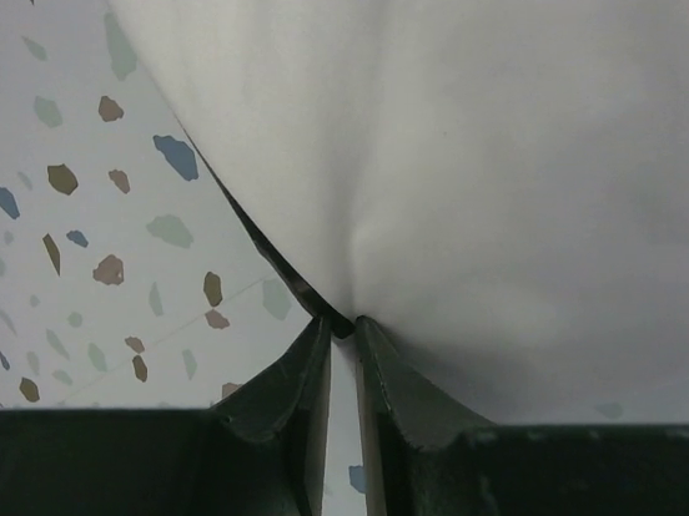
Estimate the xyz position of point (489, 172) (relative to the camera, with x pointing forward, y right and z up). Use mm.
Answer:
(114, 34, 20)

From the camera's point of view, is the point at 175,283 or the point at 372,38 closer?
the point at 372,38

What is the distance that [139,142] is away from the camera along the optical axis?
0.166 metres

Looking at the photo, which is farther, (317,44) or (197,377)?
(197,377)

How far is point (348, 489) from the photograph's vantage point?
186mm

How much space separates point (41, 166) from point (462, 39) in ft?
0.550

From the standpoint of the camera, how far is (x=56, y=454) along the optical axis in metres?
0.032

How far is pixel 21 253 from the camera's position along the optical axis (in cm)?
21.9

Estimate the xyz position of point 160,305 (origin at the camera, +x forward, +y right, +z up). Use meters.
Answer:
(0.192, -0.072, -0.019)

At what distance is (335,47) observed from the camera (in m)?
0.116

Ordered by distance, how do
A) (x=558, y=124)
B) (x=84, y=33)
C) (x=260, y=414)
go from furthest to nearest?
(x=84, y=33) → (x=558, y=124) → (x=260, y=414)

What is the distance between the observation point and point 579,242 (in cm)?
11.2

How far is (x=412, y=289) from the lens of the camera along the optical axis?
0.133 m

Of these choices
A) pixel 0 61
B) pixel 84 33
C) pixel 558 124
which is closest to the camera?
pixel 558 124

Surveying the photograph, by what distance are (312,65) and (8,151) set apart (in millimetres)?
149

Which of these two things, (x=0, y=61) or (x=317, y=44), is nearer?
(x=317, y=44)

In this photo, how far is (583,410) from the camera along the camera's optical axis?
0.438 feet

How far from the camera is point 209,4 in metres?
0.125

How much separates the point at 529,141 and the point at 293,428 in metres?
0.078

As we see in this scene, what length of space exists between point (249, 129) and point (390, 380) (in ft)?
0.245

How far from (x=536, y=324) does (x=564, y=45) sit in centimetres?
6.6

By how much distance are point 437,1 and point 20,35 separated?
0.149 meters

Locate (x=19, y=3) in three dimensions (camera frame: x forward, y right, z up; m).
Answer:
(0.166, -0.109, 0.086)
